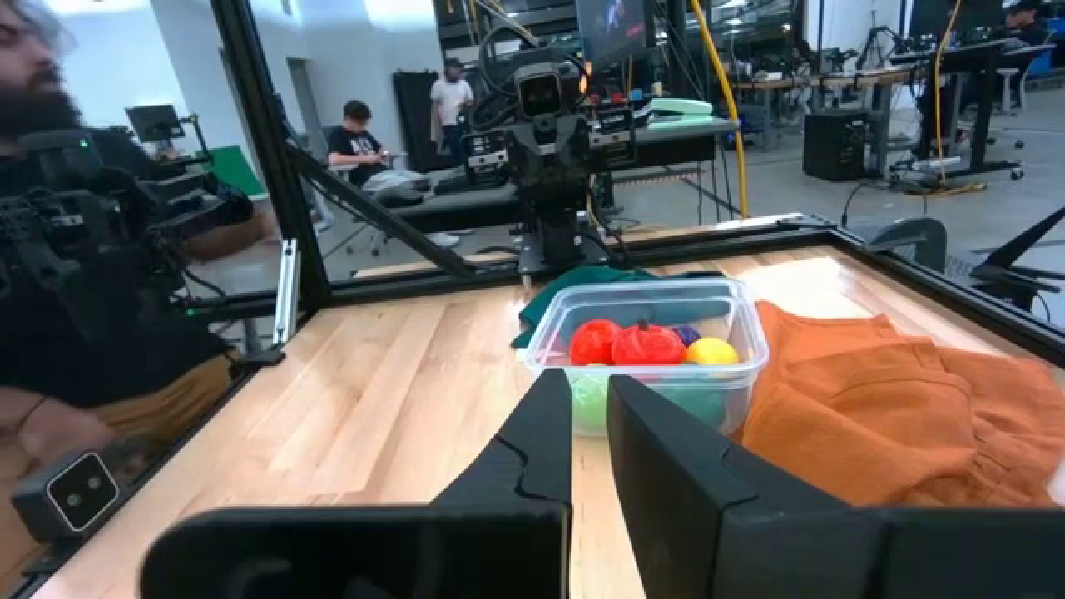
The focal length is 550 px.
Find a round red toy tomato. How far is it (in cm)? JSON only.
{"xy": [593, 338], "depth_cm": 42.9}
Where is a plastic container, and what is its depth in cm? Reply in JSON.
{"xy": [708, 305], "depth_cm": 50.4}
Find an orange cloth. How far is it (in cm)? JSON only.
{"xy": [904, 421], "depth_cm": 31.6}
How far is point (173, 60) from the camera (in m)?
4.234
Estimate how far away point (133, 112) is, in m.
4.130
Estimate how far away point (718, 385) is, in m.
0.347
